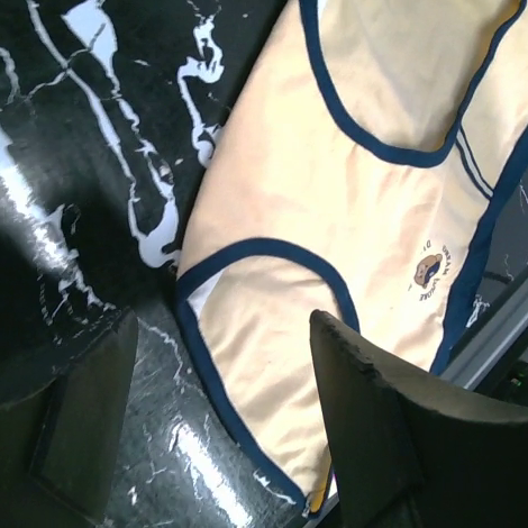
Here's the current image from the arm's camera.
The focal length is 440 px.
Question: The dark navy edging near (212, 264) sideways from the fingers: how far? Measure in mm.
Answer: Left: 5 millimeters.

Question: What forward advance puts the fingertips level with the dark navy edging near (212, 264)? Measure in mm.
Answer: 32 millimeters.

